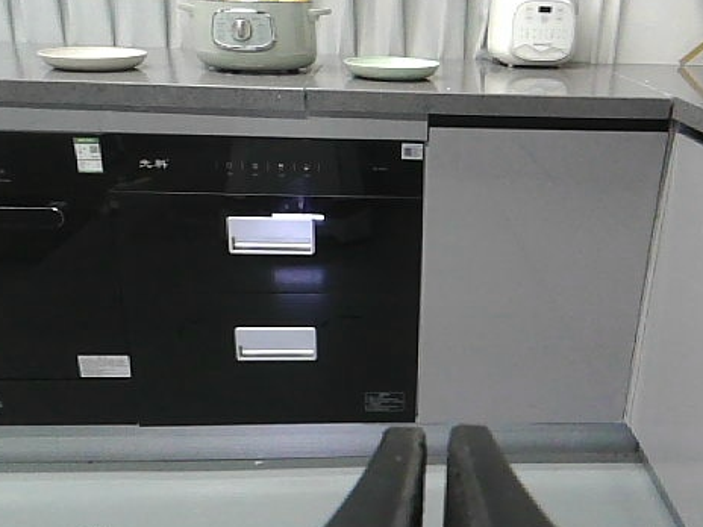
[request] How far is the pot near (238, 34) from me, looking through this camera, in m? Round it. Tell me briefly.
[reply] The range from the camera to the pot near (238, 34) is 1.43 m.
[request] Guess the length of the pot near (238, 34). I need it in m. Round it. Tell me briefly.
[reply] Measured along its longest side, the pot near (238, 34) is about 0.24 m.
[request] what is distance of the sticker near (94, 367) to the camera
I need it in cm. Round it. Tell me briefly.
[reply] In this image, the depth of the sticker near (94, 367) is roughly 155 cm.
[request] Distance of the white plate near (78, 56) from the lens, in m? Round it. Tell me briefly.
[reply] Seen from the camera, the white plate near (78, 56) lies at a depth of 1.49 m.
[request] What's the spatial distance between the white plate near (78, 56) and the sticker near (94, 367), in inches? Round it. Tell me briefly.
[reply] The distance of the white plate near (78, 56) from the sticker near (94, 367) is about 24 in.
